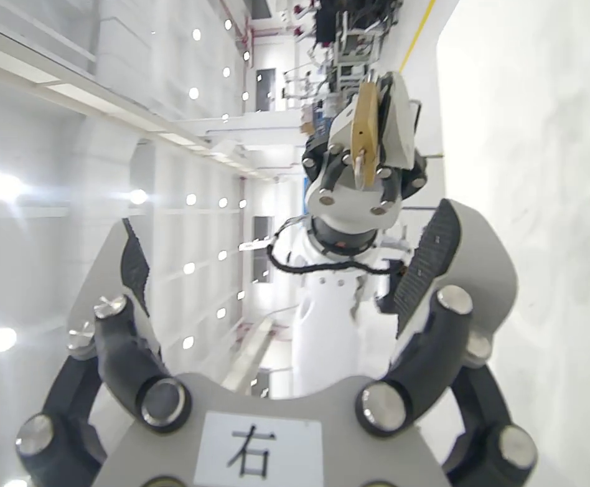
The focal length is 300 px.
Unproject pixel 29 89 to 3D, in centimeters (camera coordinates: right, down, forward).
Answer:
(-244.8, -140.0, 224.6)

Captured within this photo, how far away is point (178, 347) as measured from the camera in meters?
4.916

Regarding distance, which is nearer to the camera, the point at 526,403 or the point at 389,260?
the point at 389,260

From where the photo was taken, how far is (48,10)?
2.325 meters

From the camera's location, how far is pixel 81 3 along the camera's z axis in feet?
8.568

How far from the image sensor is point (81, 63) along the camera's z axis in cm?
273.9

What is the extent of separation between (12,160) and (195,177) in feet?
9.434

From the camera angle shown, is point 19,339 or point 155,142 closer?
point 19,339

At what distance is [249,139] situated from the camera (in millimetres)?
4988

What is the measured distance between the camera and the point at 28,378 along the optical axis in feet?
8.812

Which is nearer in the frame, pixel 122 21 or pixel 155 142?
pixel 122 21

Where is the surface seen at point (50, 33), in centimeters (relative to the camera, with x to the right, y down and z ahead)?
(-241.3, -205.9, 234.7)

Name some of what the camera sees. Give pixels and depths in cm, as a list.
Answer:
- key (358, 169): 16.8 cm
- brass lock (367, 127): 15.0 cm

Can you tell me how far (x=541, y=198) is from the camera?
31.6cm

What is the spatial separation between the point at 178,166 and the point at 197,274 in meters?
1.963

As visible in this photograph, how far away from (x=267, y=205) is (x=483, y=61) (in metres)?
6.157

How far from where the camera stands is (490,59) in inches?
14.64

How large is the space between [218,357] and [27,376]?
365.4cm
